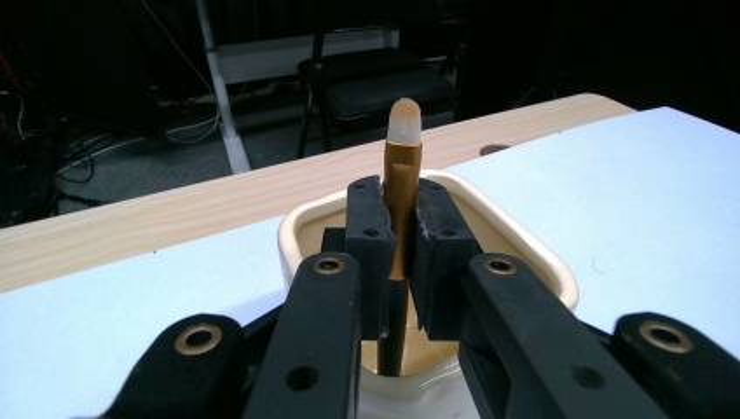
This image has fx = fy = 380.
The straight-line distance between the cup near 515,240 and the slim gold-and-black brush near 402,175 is 6.0 centimeters.
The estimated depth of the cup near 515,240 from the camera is 13.5 centimeters.
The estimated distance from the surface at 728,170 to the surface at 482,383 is 44.9 centimeters.
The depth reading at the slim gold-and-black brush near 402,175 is 9.9 centimeters.
